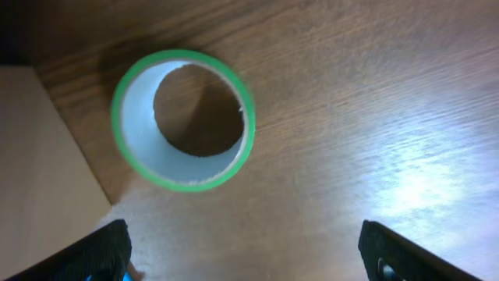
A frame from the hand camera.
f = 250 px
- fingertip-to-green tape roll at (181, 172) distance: 10.2 centimeters
